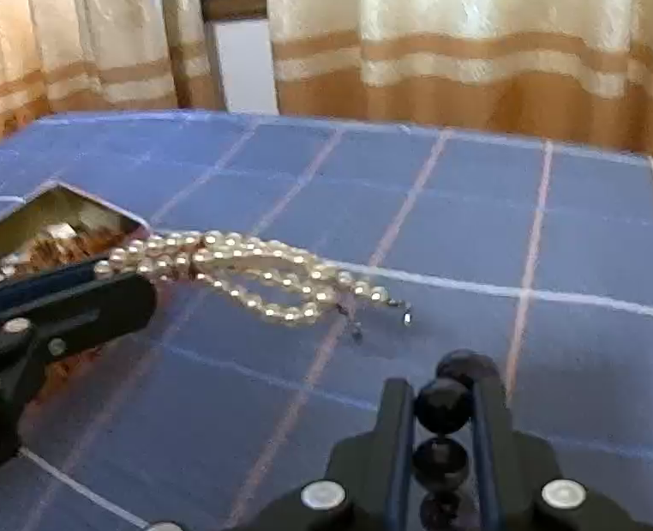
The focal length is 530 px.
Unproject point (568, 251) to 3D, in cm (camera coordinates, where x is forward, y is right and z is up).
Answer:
(29.4, 14.6, 0.8)

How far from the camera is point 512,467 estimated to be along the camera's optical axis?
0.076 m

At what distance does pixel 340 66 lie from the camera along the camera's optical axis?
2.702 feet

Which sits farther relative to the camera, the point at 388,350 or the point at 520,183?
the point at 520,183

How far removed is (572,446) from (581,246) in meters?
0.149

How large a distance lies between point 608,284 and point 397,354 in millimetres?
129

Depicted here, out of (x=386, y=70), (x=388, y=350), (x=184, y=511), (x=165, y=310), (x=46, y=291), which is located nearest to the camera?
(x=46, y=291)

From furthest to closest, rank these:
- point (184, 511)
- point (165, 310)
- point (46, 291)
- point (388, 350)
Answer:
1. point (165, 310)
2. point (388, 350)
3. point (184, 511)
4. point (46, 291)

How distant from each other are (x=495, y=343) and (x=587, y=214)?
14.2 cm

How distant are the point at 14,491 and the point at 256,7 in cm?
88.1

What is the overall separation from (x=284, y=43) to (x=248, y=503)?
2.435ft

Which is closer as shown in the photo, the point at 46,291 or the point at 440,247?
the point at 46,291

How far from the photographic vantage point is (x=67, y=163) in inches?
20.05

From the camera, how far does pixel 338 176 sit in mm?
403

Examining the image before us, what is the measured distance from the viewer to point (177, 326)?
0.947 ft

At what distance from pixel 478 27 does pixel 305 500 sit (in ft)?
2.355

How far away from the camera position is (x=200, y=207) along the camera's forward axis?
39.3cm

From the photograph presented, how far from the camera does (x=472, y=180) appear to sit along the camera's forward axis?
0.373 meters

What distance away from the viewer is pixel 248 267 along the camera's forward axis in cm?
16.3

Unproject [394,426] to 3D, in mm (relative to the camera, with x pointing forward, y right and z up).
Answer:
(95, 12, -30)

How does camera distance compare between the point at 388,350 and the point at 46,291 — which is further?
the point at 388,350

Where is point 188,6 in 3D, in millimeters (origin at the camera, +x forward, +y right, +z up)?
(860, -271, 464)

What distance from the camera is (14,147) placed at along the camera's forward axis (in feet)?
1.967
